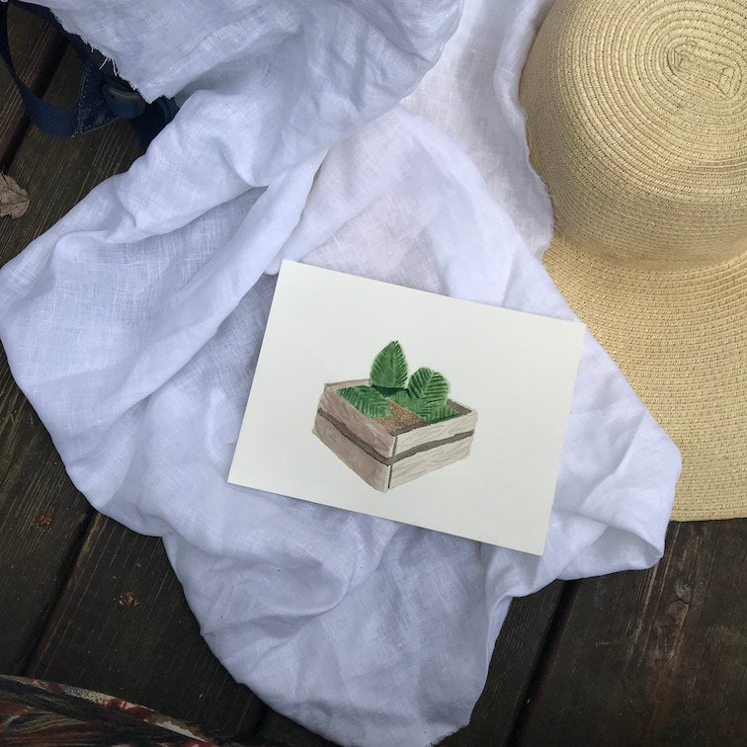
**Question:** Report the depth value at the dark wood plank located at 137,636.
**Answer:** The depth is 680mm.

**Question:** Where along the depth axis is the spot at 117,269, counting from the camera?
**Answer:** 662mm, roughly.

**Question:** the depth at the cream colored card?
**Answer:** The depth is 649mm.

**Question:** I'd like the distance from the camera to the spot at 457,516.
**Answer:** 652mm, roughly.

**Question:** Tell me if the spot at 315,0 is nearer to the camera than 300mm.
**Answer:** no

**Question:** camera to the spot at 718,275 distance pls
**Answer:** Around 656mm.

**Question:** how far the cream colored card located at 409,406 from the dark wood plank located at 137,636
**Answer:** Around 216mm, point to point.

